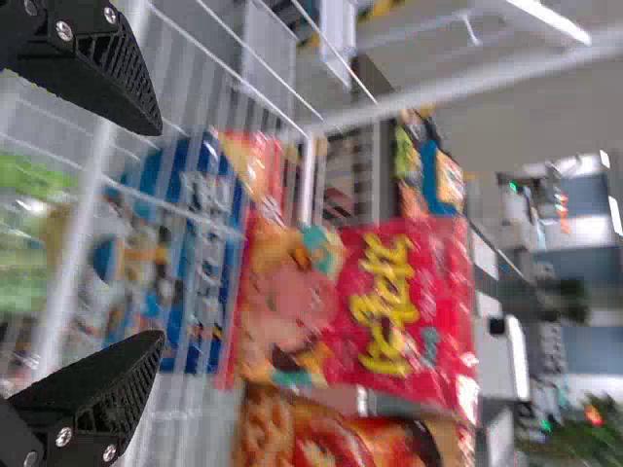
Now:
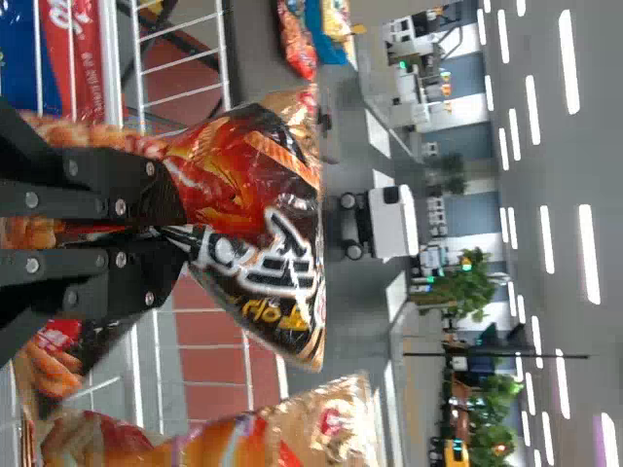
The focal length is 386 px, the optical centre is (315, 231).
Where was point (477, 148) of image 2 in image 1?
[602, 273]
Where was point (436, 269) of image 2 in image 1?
[553, 415]
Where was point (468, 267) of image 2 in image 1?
[597, 419]
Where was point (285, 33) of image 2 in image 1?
[403, 204]
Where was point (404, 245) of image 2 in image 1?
[511, 384]
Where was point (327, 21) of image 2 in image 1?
[442, 190]
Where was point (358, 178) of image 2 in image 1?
hidden
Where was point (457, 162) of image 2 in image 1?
[577, 287]
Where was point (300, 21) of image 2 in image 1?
[417, 192]
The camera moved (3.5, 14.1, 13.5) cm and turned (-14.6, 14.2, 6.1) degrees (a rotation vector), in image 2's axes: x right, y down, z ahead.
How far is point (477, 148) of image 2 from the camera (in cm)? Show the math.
Match in image 1: (602, 273)
Lens distortion: small
Without the rotation = (602, 273) rotated by (14.6, -14.2, -6.1) degrees = (474, 152)
Disparity in y = 152 − 148 = 4 px, too small to triangulate
Estimated depth ≈ 927.4 cm
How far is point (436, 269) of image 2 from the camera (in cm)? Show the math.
Match in image 1: (553, 415)
Lens distortion: small
Without the rotation = (553, 415) rotated by (14.6, -14.2, -6.1) degrees = (435, 276)
Disparity in y = 276 − 269 = 7 px, too small to triangulate
Estimated depth ≈ 780.9 cm
